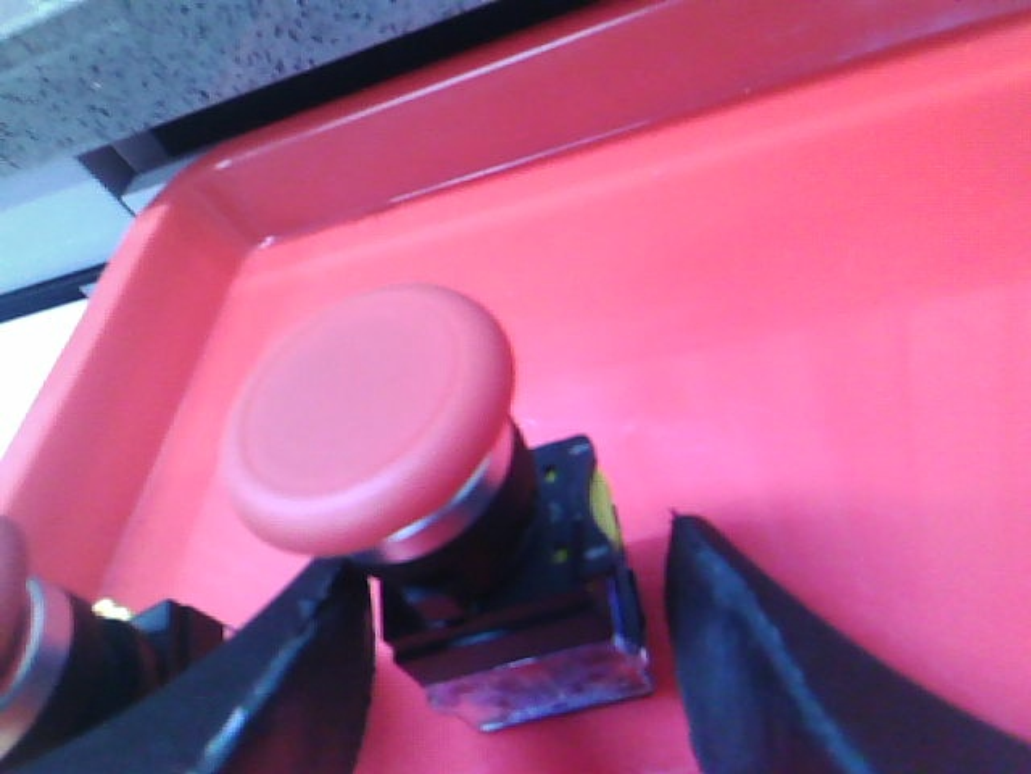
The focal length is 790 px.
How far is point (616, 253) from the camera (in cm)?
21.0
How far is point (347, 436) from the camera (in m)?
0.09
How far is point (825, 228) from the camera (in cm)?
18.7
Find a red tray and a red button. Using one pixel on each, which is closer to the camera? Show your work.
Red tray: pixel (767, 294), depth: about 18.2 cm
Red button: pixel (366, 418), depth: about 9.1 cm
Depths: 9.1 < 18.2
Answer: red button
